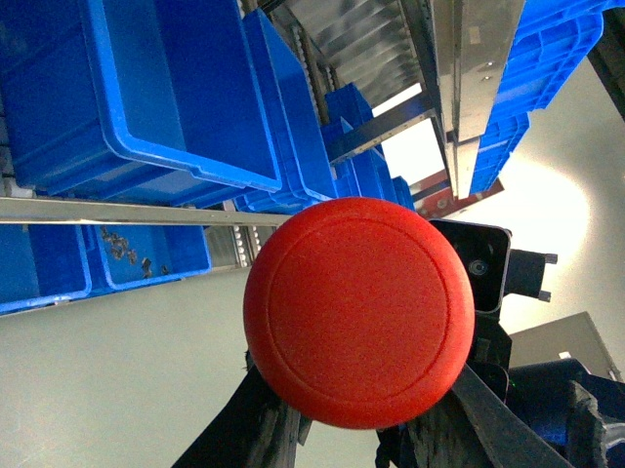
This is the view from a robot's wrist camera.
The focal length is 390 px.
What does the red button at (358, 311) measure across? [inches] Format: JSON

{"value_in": 1.5}

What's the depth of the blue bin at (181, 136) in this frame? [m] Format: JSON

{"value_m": 0.677}

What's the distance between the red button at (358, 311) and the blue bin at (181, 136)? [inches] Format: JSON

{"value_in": 26.9}

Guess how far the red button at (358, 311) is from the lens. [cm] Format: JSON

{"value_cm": 6.4}

